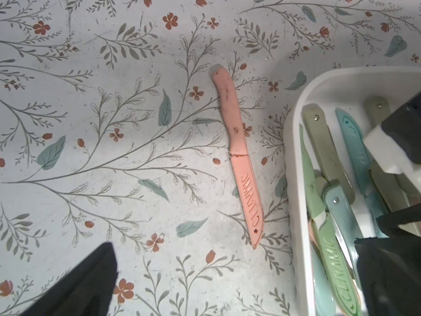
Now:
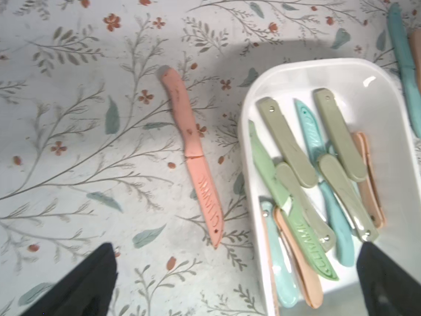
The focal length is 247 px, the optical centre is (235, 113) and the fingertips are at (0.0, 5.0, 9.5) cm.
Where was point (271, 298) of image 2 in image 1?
[313, 306]
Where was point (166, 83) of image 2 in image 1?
[216, 81]
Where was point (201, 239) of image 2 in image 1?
[240, 237]
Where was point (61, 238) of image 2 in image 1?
[113, 218]
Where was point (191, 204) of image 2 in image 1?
[233, 201]
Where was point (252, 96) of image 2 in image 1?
[304, 99]
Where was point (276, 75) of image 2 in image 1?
[330, 80]
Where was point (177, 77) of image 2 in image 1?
[227, 76]
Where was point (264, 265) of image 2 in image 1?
[307, 270]
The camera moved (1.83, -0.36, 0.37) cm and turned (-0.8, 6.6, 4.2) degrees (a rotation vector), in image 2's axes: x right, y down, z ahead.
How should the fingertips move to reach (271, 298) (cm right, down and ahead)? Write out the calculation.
In image 1: (313, 306)
Lens distortion: small
Without the rotation = (313, 306) rotated by (0.8, -6.6, -4.2) degrees = (295, 290)
Shift in x = 295 - 271 = 24 px
Pixels from centre = 295 - 235 = 60 px
Depth = (focal length × move right - pixels from centre × move ahead) / shift = (247 × 1.83 - 60 × 0.37) / 24 = (452.01 - 22.2) / 24 = 429.81 / 24 = 17.9 cm
Right of the camera ≈ 2.6 cm
Down from the camera ≈ 12.6 cm
From the fingertips = (right, down, depth) - fingertips = (2.6, 12.6, 17.9) - (0.0, 5.0, 9.5) = (2.6, 7.6, 8.4) cm
Between the fingers? no
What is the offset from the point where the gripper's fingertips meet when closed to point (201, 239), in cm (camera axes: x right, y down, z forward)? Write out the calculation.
In image 1: (240, 237)
Lens distortion: small
Without the rotation = (240, 237) rotated by (0.8, -6.6, -4.2) degrees = (220, 233)
Shift in x = 220 - 201 = 19 px
Pixels from centre = 220 - 235 = -15 px
Depth = (focal length × move right - pixels from centre × move ahead) / shift = (247 × 1.83 - (-15) × 0.37) / 19 = (452.01 - (-5.55)) / 19 = 457.56 / 19 = 24.1 cm
Right of the camera ≈ -3.3 cm
Down from the camera ≈ 11.5 cm
From the fingertips = (right, down, depth) - fingertips = (-3.3, 11.5, 24.1) - (0.0, 5.0, 9.5) = (-3.3, 6.5, 14.6) cm
Between the fingers? no
